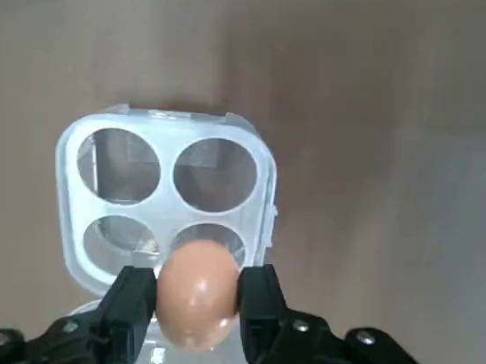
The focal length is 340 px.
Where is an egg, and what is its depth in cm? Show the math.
Location: (197, 281)
Edge pixels: (193, 351), (200, 239)
Apparent span = sqrt((200 - 193)^2 + (351 - 239)^2) = 112 px
Actual span: about 4.1 cm
Depth = focal length * actual span / apparent span = 340 * 4.1 / 112 = 12.4 cm
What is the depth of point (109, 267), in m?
0.194
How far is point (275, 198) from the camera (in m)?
0.204
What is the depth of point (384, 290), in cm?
22.7
